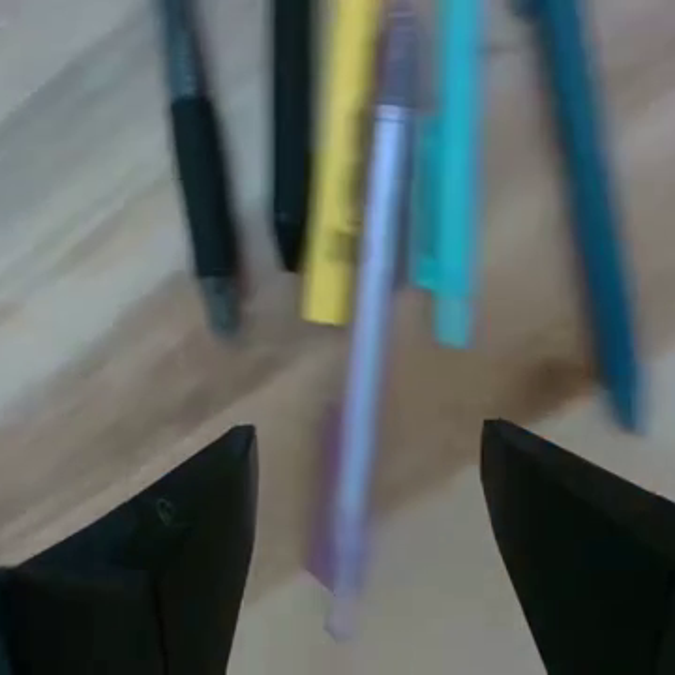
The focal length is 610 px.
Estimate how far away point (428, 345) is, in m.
0.142
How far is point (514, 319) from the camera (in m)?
0.140
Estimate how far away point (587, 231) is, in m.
0.134
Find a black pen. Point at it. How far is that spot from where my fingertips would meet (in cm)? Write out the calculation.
Where the fingertips would meet: at (365, 449), depth ~ 11.0 cm
Black pen: at (199, 179), depth ~ 13.8 cm
Ahead = object depth - fingertip depth = 13.8 - 11.0 = 2.8 cm
Right of the fingertips ~ -3.5 cm
Down from the fingertips ~ -5.6 cm
Straight-line distance = sqrt(ahead**2 + right**2 + down**2) = sqrt(2.8**2 + (-3.5)**2 + (-5.6)**2) = 7.2 cm
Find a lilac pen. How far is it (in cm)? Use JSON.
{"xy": [359, 321], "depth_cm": 14.2}
